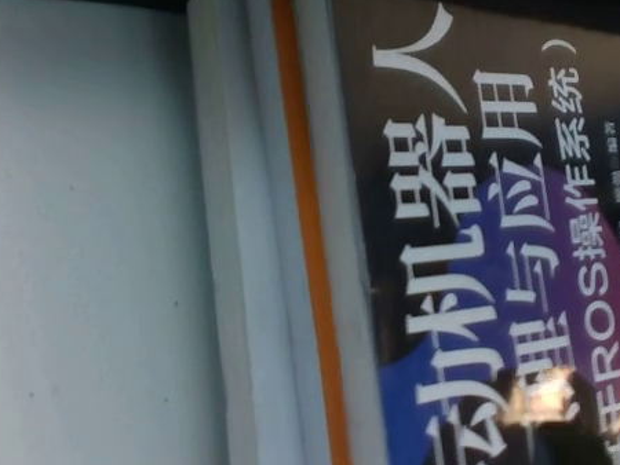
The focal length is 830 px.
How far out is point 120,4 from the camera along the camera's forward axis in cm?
22.4

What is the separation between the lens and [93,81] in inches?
8.57

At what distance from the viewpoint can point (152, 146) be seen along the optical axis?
0.22 m

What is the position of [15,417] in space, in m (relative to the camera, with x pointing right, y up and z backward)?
(-0.067, -0.042, -0.192)

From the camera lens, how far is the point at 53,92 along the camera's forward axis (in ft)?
0.69

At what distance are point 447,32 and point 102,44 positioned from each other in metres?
0.09

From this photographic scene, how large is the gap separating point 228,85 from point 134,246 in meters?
0.05

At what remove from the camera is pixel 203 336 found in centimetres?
21.9

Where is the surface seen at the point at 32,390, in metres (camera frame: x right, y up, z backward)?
(-0.064, -0.037, -0.195)

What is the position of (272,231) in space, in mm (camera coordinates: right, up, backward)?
(-9, 0, -207)

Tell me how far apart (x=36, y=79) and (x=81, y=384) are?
0.248ft

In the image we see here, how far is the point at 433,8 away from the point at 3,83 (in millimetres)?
107

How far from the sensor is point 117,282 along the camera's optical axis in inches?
8.29

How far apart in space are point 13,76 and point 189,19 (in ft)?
0.15

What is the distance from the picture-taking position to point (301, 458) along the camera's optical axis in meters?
0.20

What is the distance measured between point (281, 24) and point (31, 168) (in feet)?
0.23

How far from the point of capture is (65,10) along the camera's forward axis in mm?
217

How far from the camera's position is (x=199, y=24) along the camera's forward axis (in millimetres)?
218
